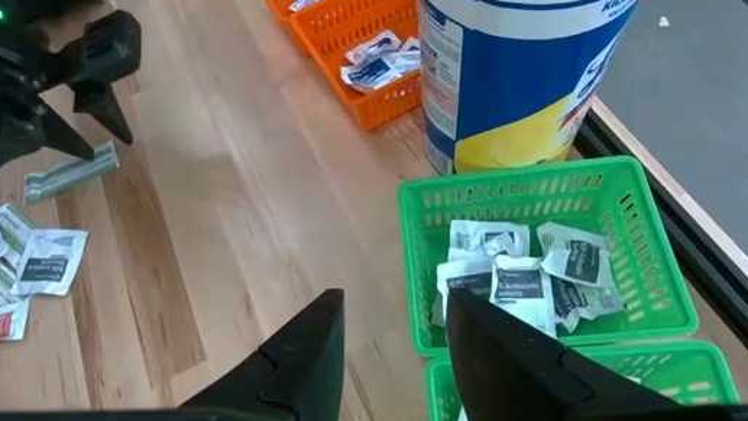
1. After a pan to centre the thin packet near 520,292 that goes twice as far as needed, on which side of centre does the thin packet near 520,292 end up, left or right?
left
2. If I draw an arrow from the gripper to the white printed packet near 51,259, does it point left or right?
left
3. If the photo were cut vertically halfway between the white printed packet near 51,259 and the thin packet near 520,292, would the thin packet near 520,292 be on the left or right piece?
right
